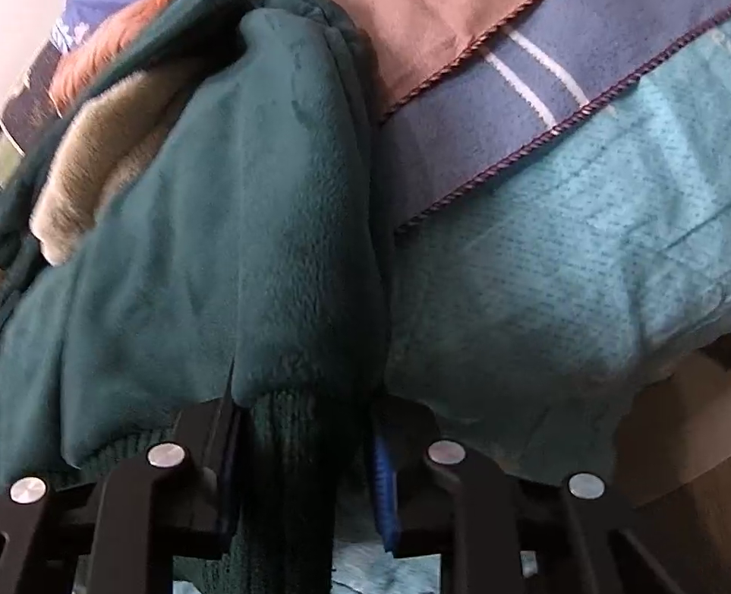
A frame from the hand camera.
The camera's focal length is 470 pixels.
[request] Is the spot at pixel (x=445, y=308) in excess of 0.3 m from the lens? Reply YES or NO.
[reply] NO
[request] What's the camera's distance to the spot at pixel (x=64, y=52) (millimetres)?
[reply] 1202 mm
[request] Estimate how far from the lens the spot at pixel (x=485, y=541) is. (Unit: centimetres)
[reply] 6.2 cm
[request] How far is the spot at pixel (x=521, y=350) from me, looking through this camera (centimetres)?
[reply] 12.4 cm
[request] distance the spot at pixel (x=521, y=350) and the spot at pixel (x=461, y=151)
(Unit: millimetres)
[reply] 65 mm
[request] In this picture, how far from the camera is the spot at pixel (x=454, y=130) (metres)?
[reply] 0.148 m
